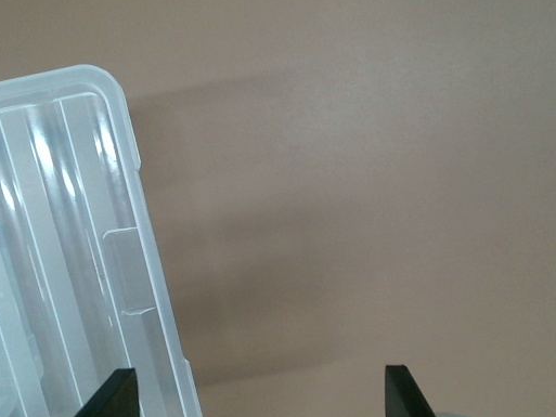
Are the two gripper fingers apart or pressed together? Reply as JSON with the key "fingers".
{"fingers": "apart"}
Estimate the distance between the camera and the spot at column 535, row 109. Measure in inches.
21.8
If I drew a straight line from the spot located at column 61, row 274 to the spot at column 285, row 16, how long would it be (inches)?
16.1
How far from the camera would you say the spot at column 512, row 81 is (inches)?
21.7
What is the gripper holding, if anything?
Nothing that can be seen.
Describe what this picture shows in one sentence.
A clear, ribbed plastic lid or container with rounded corners is at the left, casting a soft shadow on a plain tan surface, with two dark gripper fingertips at the bottom edge.
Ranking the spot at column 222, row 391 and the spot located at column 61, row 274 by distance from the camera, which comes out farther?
spot at column 222, row 391
